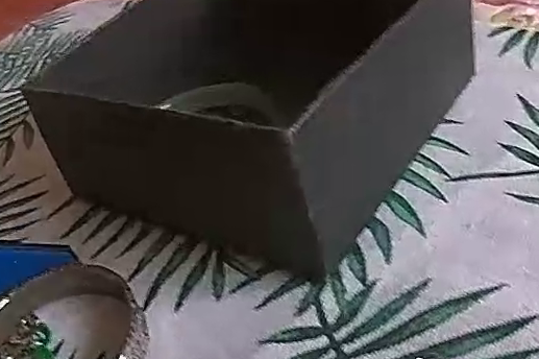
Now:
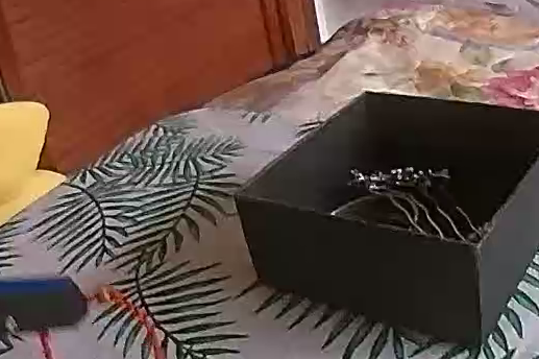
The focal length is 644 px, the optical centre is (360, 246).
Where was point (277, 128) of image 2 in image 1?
hidden
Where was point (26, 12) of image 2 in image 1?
out of view
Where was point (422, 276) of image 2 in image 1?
[230, 177]
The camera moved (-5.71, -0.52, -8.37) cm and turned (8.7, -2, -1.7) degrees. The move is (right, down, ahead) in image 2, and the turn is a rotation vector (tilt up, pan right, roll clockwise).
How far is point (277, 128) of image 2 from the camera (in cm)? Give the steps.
Match in image 1: hidden, so can't triangulate
Estimated depth: about 50.3 cm
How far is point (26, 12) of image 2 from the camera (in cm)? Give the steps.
Match in image 1: out of view, so can't triangulate
Estimated depth: about 89.5 cm
